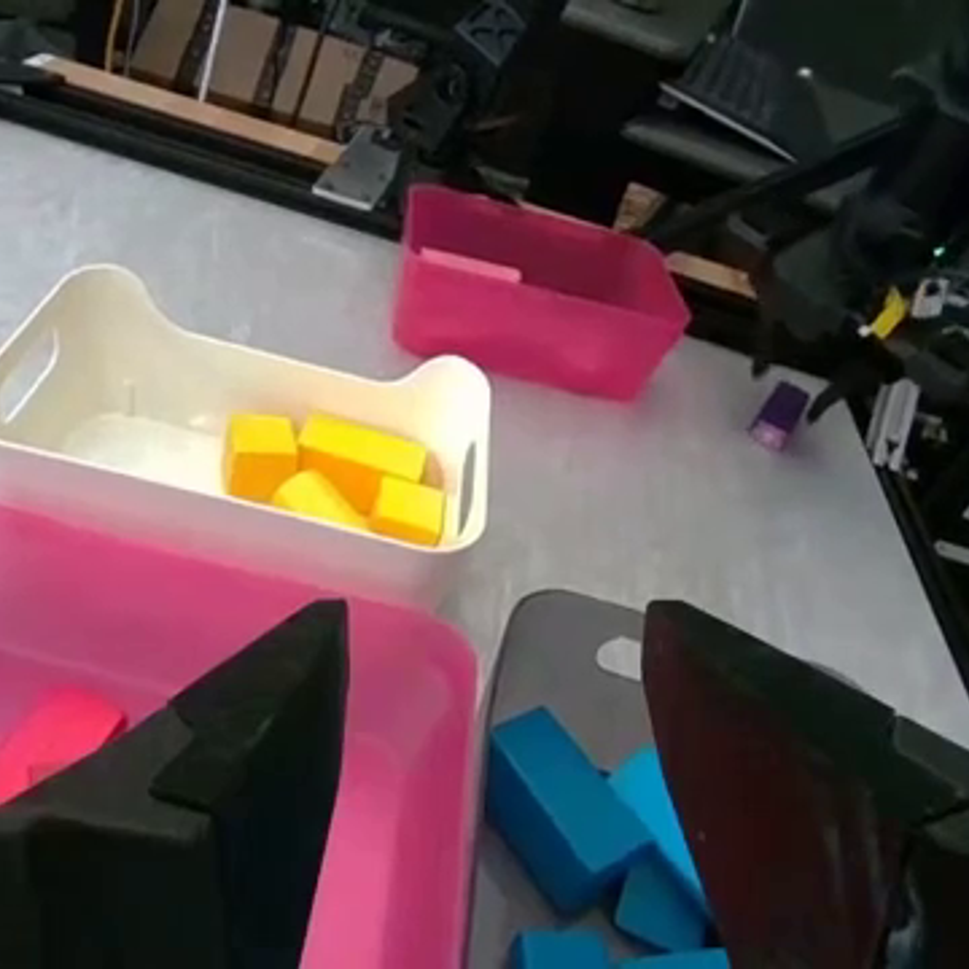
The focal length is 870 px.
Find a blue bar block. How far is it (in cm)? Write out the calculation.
Location: (563, 822)
Edge pixels: (509, 844), (596, 772)
Span in the image = sqrt((596 - 509)^2 + (844 - 772)^2) = 113 px
Physical span: about 4.2 cm
Depth = focal length * physical span / span in the image = 870 * 4.2 / 113 = 32.3 cm
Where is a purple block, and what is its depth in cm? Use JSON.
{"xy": [787, 405], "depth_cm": 60.8}
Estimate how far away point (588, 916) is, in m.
0.309
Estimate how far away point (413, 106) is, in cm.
65.0
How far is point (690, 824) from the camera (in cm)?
9.2
